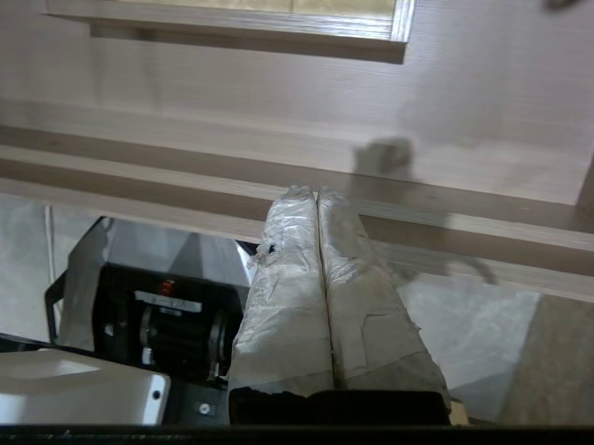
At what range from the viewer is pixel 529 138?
1.448 feet

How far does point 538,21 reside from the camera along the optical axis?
40.6cm

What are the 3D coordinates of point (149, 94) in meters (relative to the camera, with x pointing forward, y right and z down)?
(0.504, -0.190, -0.167)

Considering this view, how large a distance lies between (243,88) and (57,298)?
18.81 inches

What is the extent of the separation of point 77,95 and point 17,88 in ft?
0.332

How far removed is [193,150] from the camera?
518 mm

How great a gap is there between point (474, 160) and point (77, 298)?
23.89 inches

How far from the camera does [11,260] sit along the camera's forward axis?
0.837 m

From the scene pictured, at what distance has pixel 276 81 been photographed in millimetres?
474

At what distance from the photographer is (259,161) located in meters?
0.512

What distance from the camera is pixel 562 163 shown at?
0.443 m

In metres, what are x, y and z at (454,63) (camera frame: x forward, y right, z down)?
(0.432, 0.170, -0.172)

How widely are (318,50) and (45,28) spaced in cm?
36.5

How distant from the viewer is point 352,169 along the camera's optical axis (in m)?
0.492

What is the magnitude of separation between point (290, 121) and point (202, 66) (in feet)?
0.424

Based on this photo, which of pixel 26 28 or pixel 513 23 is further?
pixel 26 28

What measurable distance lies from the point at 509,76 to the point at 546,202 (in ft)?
0.487

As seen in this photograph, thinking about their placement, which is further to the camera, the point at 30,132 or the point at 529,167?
the point at 30,132

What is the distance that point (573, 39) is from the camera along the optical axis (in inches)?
15.97

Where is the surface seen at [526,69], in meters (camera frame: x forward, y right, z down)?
(0.421, 0.241, -0.161)
